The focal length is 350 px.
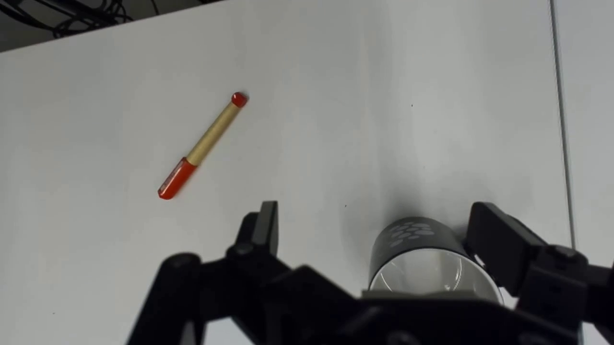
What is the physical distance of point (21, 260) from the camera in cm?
41.5

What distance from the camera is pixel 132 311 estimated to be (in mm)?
389

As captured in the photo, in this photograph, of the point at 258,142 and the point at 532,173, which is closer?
the point at 532,173

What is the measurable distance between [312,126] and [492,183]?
0.162m

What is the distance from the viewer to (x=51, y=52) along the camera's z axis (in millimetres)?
386

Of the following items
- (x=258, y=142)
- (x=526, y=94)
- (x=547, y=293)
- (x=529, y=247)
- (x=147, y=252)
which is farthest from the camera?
(x=147, y=252)

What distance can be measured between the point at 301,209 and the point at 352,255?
0.212ft

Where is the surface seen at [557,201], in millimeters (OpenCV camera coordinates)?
(202, 22, 286)

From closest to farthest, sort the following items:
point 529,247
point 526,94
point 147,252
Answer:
point 529,247 → point 526,94 → point 147,252

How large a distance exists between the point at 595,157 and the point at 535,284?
0.823 feet

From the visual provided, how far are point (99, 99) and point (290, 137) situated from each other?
8.50 inches

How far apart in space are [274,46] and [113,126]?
19.4 cm

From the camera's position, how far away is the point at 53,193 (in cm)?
39.8

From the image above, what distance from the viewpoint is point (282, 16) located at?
1.068 feet

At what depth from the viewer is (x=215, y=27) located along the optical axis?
1.119 ft

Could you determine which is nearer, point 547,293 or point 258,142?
point 547,293

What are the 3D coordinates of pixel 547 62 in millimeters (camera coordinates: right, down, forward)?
(190, -89, 280)

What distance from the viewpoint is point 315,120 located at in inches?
12.83

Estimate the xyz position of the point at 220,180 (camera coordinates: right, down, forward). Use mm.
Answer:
(-88, 7, 353)

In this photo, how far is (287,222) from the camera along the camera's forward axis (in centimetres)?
34.0

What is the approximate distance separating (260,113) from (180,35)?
115mm

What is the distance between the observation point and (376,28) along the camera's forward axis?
307 mm

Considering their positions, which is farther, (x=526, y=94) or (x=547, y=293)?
(x=526, y=94)
